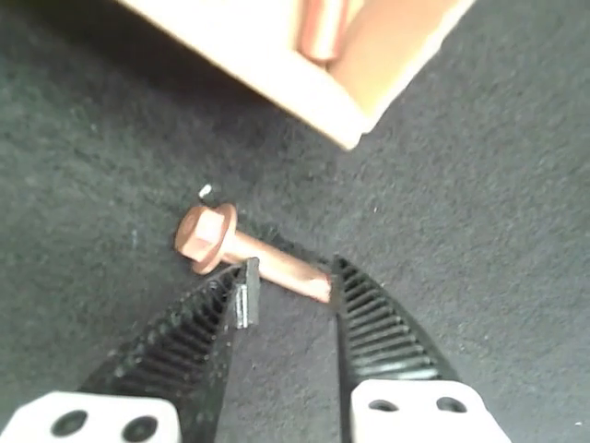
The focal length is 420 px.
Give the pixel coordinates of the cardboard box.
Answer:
(277, 65)

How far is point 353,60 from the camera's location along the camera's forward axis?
0.106 meters

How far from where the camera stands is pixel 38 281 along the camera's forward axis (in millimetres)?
135

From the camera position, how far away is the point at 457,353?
0.179m

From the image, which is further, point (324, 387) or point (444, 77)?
point (324, 387)

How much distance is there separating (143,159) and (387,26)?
7.5cm

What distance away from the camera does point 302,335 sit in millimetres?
158

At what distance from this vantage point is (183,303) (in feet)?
0.330

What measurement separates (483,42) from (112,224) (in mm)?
125

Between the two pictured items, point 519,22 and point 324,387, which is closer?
point 519,22

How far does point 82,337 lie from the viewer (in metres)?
0.147

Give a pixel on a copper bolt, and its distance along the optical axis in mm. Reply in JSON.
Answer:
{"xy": [248, 250], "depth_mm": 130}

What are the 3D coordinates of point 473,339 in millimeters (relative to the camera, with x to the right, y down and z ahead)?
(76, 50, 178)

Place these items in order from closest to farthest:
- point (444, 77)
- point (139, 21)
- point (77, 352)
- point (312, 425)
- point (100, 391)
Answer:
1. point (100, 391)
2. point (139, 21)
3. point (444, 77)
4. point (77, 352)
5. point (312, 425)

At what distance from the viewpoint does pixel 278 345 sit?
6.26 inches

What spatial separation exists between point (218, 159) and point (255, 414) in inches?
4.37

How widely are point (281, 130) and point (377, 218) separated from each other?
0.047 m

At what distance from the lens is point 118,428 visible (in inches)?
2.56

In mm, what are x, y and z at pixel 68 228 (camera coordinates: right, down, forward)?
(-69, 2, 128)
